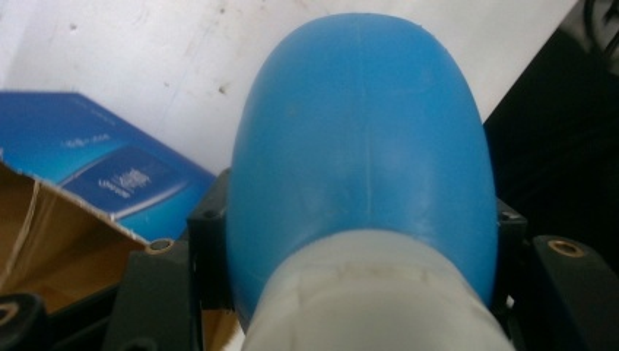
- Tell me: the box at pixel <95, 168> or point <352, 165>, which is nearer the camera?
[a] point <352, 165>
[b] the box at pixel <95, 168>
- a
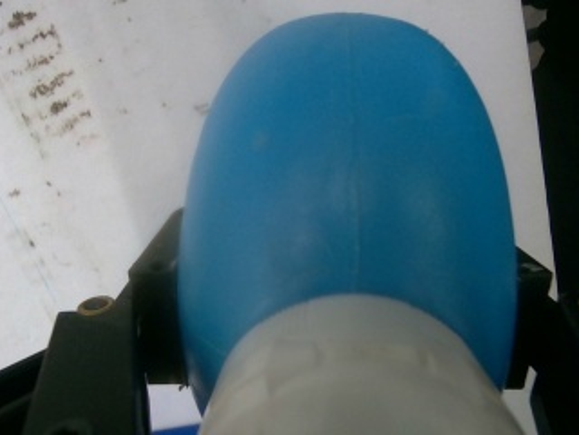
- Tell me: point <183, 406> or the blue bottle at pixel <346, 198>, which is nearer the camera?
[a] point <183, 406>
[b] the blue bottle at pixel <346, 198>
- b
